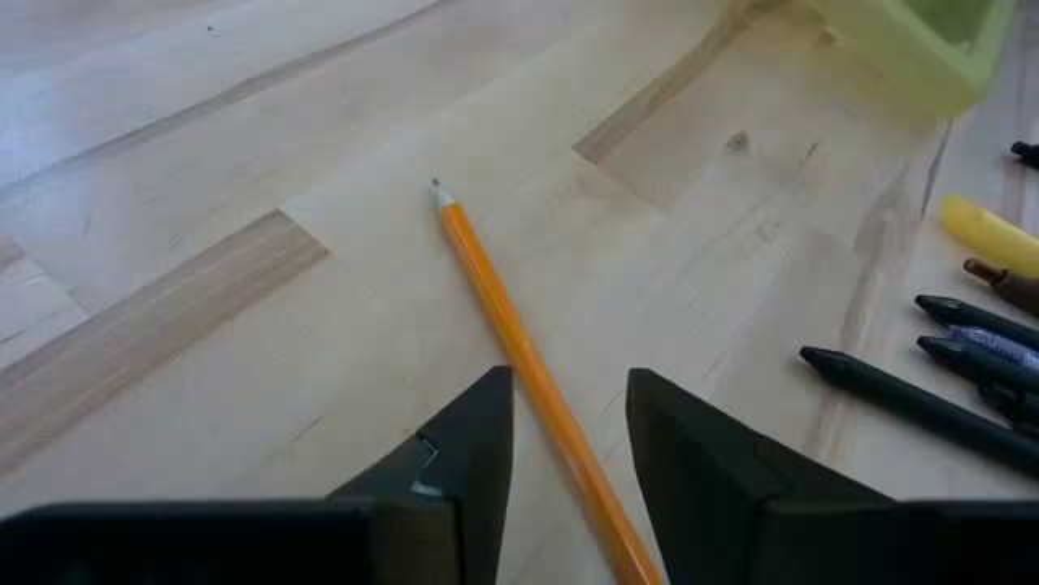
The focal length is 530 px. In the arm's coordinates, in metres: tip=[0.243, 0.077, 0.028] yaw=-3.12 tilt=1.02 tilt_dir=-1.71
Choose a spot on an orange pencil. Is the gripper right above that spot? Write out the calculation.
Orange pencil: pixel (569, 441)
Where the gripper would land: (532, 444)
Gap right in the picture ≈ 0.010 m
Gap up in the picture ≈ 0.001 m
Picture right, in the arm's axes = (cos(yaw), sin(yaw)) = (cos(-3.12), sin(-3.12)) = (-1.000, -0.022)
Picture up, in the arm's axes = (-sin(yaw), cos(yaw)) = (0.022, -1.000)
Move = gap right * picture right + gap up * picture up = 0.010 * (-1.000, -0.022) + 0.001 * (0.022, -1.000) = (-0.010, -0.001) m
New position = tip + move = (0.243, 0.077) + (-0.010, -0.001) = (0.233, 0.076) m
Distance to move = sqrt((-0.010)^2 + (-0.001)^2) = 0.010 m
Lined up (within 0.02 m)? 0.010 < 0.02, so yes
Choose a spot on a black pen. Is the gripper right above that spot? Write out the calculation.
Black pen: pixel (976, 433)
Where the gripper would land: (532, 444)
Gap right in the picture ≈ 0.143 m
Gap up in the picture ≈ 0.014 m
Picture right, in the arm's axes = (cos(yaw), sin(yaw)) = (cos(-3.12), sin(-3.12)) = (-1.000, -0.022)
Picture up, in the arm's axes = (-sin(yaw), cos(yaw)) = (0.022, -1.000)
Move = gap right * picture right + gap up * picture up = 0.143 * (-1.000, -0.022) + 0.014 * (0.022, -1.000) = (-0.143, -0.017) m
New position = tip + move = (0.243, 0.077) + (-0.143, -0.017) = (0.100, 0.060) m
Distance to move = sqrt((-0.143)^2 + (-0.017)^2) = 0.144 m
Lined up (within 0.02 m)? 0.144 >= 0.02, so no
